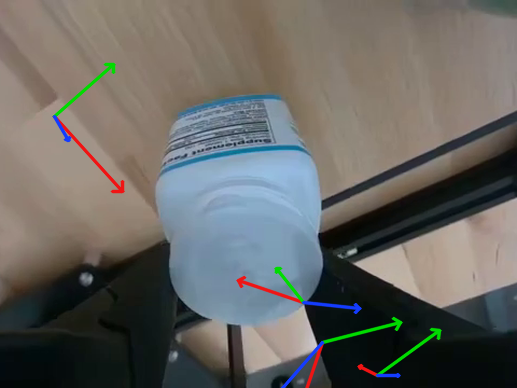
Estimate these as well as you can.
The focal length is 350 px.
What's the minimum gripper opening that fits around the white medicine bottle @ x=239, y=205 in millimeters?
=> Around 47mm
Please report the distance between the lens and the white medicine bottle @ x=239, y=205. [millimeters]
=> Around 82mm
